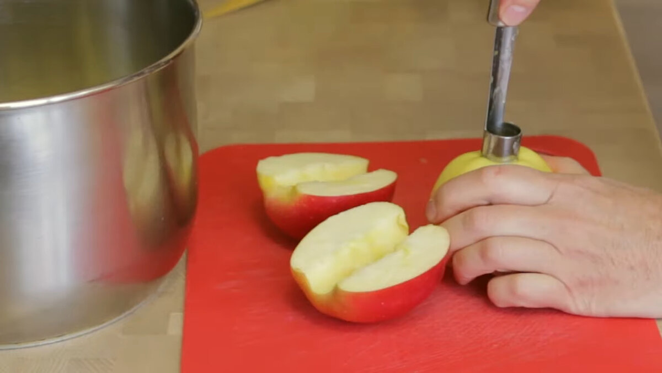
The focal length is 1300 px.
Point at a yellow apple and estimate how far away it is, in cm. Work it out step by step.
Position in the image: (482, 161)
Endpoints: (441, 172), (540, 157)
Apparent span = √((540 − 441)² + (172 − 157)²) = 100 px
True span ≈ 5.3 cm
Distance from the camera = focal length × true span / apparent span = 1300 × 5.3 / 100 = 68.9 cm
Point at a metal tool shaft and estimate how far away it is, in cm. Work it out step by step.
Position in the image: (500, 76)
Endpoints: (492, 132), (506, 26)
Apparent span = √((506 − 492)² + (132 − 26)²) = 107 px
True span ≈ 5.5 cm
Distance from the camera = focal length × true span / apparent span = 1300 × 5.5 / 107 = 66.8 cm
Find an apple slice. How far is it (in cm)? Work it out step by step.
Position in the image: (369, 263)
Endpoints: (292, 273), (446, 253)
Apparent span = √((446 − 292)² + (273 − 253)²) = 155 px
True span ≈ 7.6 cm
Distance from the camera = focal length × true span / apparent span = 1300 × 7.6 / 155 = 63.7 cm
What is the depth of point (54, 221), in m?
0.58
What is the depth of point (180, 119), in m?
0.63
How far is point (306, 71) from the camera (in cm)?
89.5
